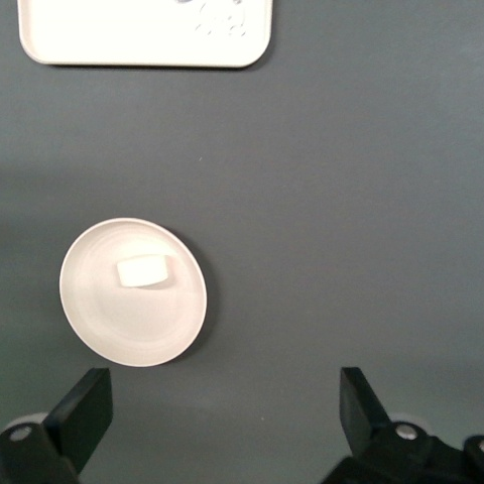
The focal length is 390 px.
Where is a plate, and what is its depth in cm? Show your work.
Pixel: (132, 282)
Edges: (78, 237), (187, 346)
Span in pixels = √((187 − 78)² + (346 − 237)²) = 154 px
True span ≈ 19.6 cm
Depth = focal length × true span ÷ span in pixels = 390 × 19.6 ÷ 154 = 49.6 cm
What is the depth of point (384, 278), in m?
0.482
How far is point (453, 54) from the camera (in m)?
0.430
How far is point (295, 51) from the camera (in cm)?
44.9
